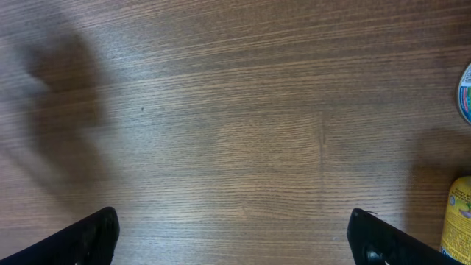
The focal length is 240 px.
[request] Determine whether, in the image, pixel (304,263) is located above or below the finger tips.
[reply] Below.
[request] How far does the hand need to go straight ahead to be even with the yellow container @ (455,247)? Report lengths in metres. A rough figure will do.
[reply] 0.06 m.
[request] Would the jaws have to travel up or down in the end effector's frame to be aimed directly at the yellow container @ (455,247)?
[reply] Down.
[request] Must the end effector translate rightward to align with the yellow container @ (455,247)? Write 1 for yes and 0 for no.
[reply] 1
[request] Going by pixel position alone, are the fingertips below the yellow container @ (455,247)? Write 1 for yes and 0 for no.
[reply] 0.
